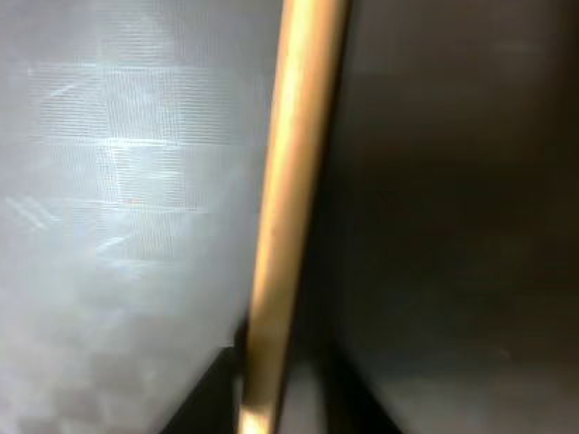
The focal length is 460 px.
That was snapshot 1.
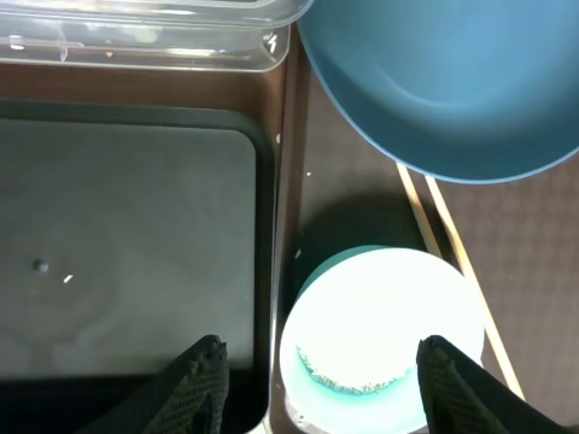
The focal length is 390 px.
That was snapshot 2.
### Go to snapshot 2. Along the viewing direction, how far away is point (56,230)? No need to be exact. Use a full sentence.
The camera sees point (56,230) at a depth of 23 centimeters.

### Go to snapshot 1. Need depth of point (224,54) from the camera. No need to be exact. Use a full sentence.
From where the picture was taken, point (224,54) is about 7 centimeters away.

